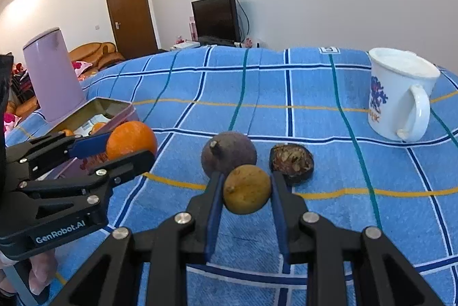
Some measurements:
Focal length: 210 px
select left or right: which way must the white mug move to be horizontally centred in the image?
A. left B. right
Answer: A
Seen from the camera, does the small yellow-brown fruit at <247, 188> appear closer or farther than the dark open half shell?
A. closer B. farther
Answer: A
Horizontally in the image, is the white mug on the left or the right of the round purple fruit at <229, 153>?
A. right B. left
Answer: A
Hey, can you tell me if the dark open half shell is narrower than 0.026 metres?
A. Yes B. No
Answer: B
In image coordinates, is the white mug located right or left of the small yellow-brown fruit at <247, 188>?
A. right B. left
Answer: A
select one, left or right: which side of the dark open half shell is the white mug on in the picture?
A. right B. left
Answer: A
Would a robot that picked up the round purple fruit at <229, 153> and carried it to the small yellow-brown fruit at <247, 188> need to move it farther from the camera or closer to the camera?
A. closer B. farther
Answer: A
